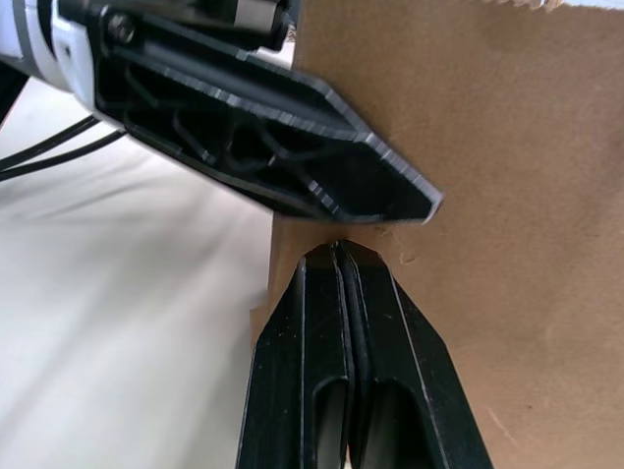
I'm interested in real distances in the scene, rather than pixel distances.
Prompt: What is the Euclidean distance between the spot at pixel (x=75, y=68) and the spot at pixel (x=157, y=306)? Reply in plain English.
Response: Straight line: 4.6in.

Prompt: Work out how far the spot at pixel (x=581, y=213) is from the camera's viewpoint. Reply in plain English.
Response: Looks like 3.2in.

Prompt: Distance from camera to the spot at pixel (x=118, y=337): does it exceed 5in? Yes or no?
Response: yes

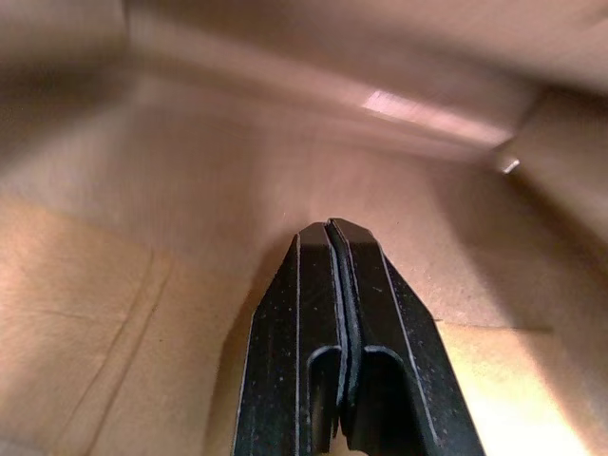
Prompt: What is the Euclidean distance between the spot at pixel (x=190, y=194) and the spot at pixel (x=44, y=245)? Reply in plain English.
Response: Straight line: 1.5in.

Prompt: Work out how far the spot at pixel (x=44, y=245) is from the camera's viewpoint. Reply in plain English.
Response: Looks like 3.4in.

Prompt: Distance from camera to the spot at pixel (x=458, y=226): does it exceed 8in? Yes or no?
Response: no

